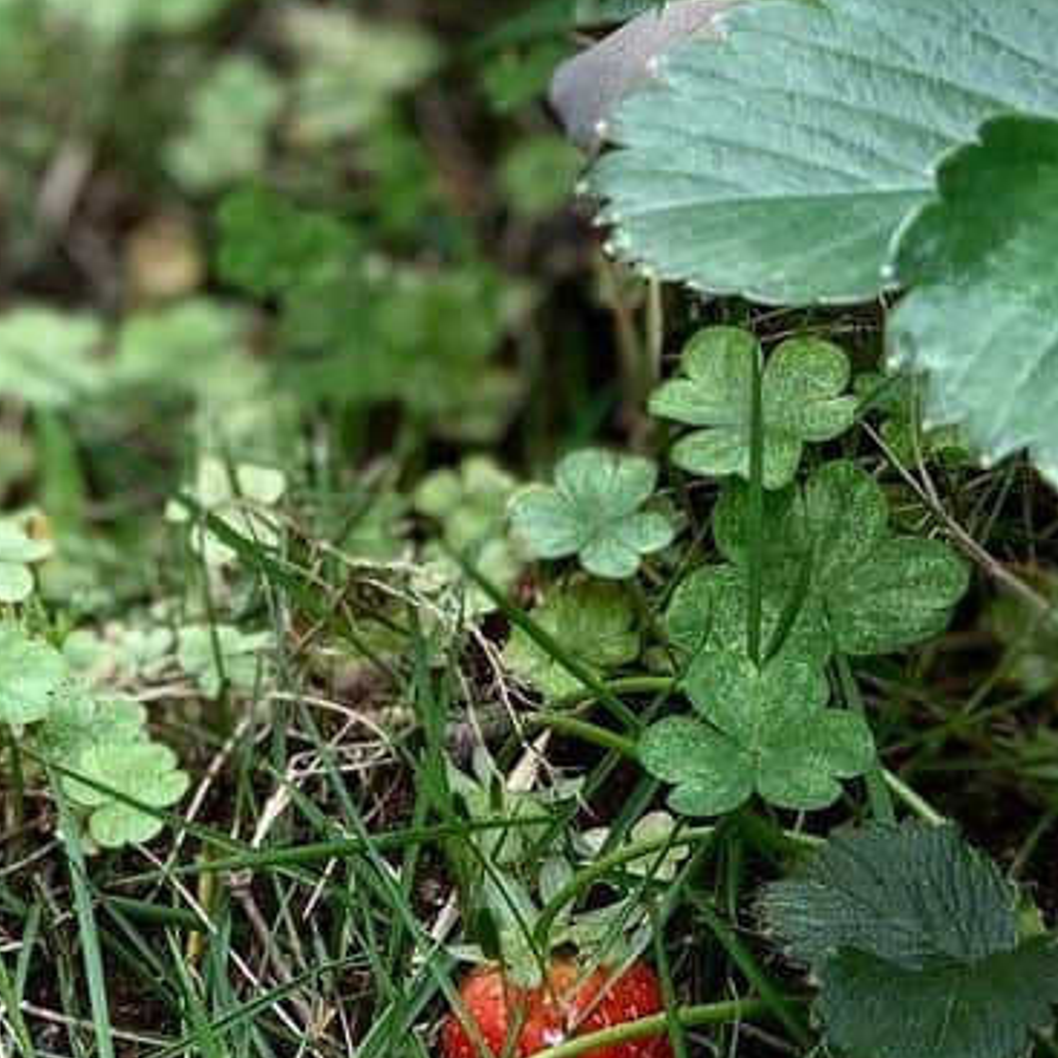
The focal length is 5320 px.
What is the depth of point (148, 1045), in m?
0.637
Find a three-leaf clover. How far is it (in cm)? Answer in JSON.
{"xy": [820, 575], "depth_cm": 63.7}
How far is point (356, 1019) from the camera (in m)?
0.635
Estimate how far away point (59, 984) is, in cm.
64.4
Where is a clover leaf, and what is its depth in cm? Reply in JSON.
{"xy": [753, 736], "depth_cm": 62.4}
